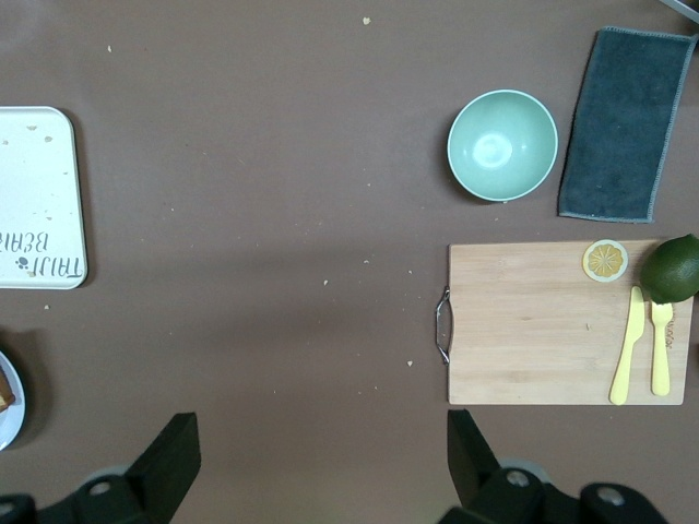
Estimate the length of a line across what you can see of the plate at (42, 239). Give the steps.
True size ≈ 26.9 cm
Edge pixels: (43, 107), (43, 288)
Size in pixels = 288 − 107 = 181 px
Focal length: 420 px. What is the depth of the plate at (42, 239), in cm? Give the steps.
Distance = focal length × true size / size in pixels = 420 × 26.9 / 181 = 62.4 cm
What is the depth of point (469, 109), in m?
0.52
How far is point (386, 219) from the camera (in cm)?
59.4
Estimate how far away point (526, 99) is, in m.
0.51
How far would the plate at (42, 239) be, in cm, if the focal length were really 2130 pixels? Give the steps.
Distance = focal length × true size / size in pixels = 2130 × 26.9 / 181 = 316.6 cm
